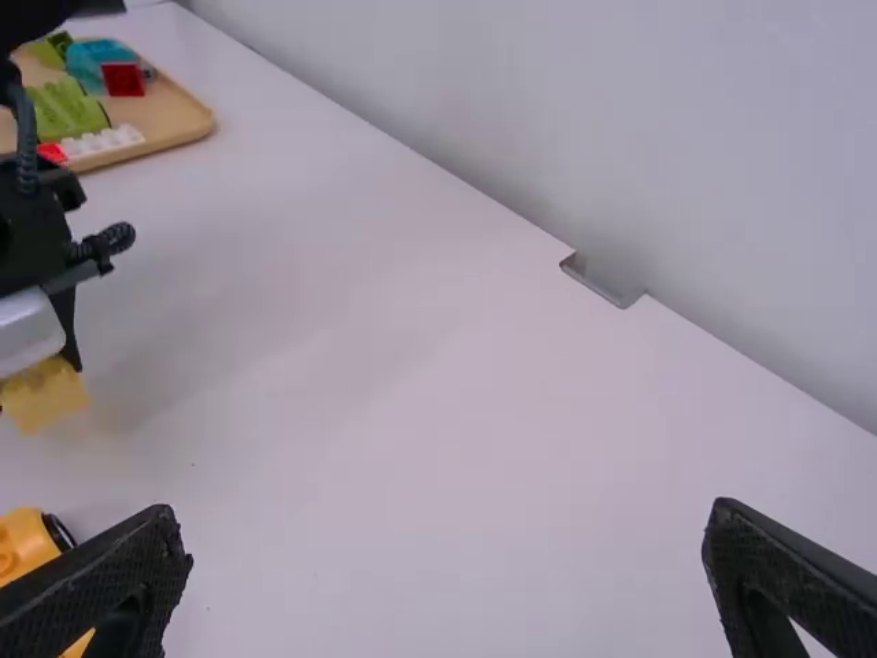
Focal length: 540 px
end effector lateral offset to the held yellow block @ (47, 396) (cm) = left: 19.5
forward fingertip travel left to the held yellow block @ (47, 396) (cm) = 15.2
